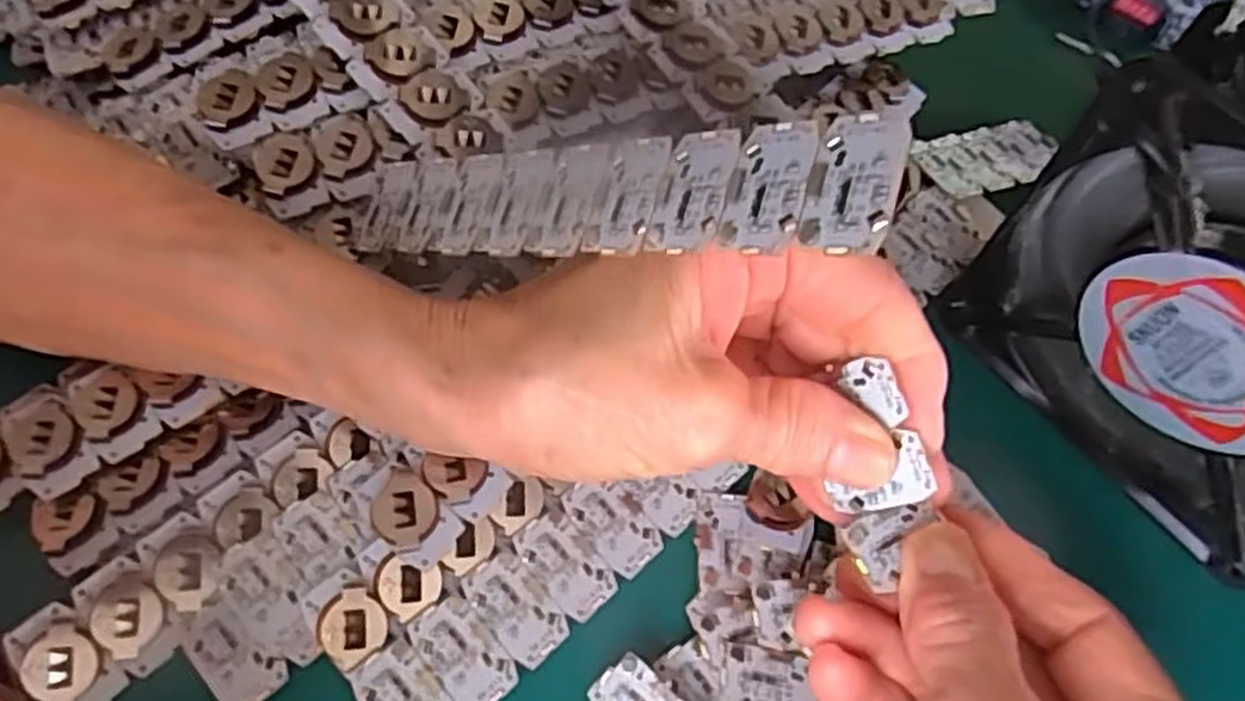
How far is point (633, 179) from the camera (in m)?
0.214
